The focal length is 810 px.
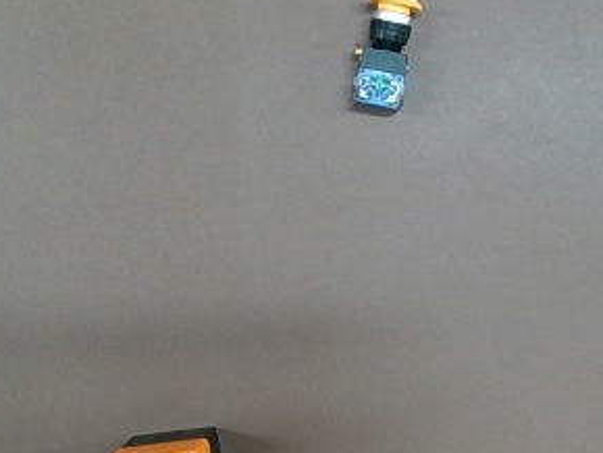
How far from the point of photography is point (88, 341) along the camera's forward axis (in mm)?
640

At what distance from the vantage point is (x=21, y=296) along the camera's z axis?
644mm

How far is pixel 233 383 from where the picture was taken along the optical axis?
2.066 ft

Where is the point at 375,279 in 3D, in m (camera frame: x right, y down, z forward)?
(0.057, 0.041, 0.614)

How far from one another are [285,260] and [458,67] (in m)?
0.192

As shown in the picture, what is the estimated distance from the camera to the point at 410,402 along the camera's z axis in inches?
24.19

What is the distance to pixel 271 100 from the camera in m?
0.616

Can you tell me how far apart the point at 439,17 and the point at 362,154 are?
0.113m

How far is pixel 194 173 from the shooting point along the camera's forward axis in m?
0.626

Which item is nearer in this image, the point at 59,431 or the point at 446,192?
the point at 446,192

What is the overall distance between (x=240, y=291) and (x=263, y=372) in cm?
6.6

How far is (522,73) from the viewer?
595 millimetres

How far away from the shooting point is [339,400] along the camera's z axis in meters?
0.621

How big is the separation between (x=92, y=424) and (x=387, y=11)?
0.387 meters

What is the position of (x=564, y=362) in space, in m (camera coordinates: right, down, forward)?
(0.203, 0.105, 0.600)

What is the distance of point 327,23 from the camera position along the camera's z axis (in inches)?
23.98

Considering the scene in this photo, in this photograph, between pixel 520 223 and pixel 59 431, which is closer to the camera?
pixel 520 223

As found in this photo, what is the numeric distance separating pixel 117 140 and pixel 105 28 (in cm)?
8.1

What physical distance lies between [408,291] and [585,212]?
0.145 metres

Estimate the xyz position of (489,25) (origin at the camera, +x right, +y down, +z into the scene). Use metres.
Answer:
(0.138, -0.145, 0.596)
